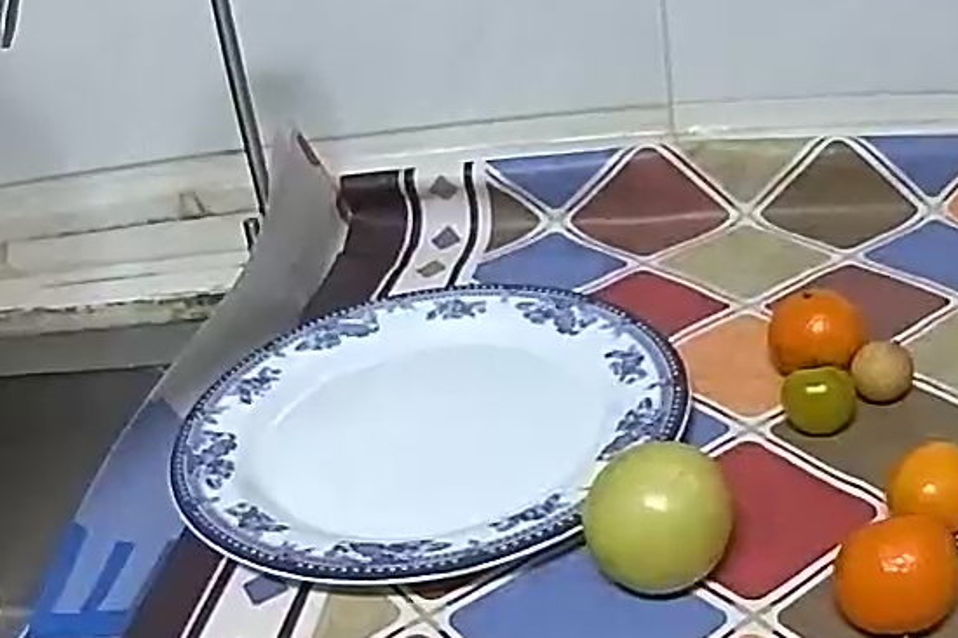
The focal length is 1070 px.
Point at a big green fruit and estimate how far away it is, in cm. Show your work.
Pixel: (655, 515)
Endpoints: (658, 443), (658, 595)
Size in the image = 595 - 443 = 152 px
True size ~ 5.0 cm
Distance from the camera = focal length * true size / size in the image = 1070 * 5.0 / 152 = 35.2 cm
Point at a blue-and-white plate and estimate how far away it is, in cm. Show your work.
Pixel: (422, 436)
Endpoints: (173, 475), (688, 396)
Size in the image = sqrt((688 - 173)**2 + (475 - 396)**2) = 521 px
True size ~ 21.8 cm
Distance from the camera = focal length * true size / size in the image = 1070 * 21.8 / 521 = 44.8 cm
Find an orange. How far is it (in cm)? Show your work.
Pixel: (896, 570)
Endpoints: (897, 516), (897, 637)
Size in the image = 637 - 516 = 121 px
True size ~ 3.8 cm
Distance from the camera = focal length * true size / size in the image = 1070 * 3.8 / 121 = 33.6 cm
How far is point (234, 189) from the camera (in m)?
0.650
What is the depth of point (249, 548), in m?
0.377
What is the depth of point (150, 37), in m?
0.609
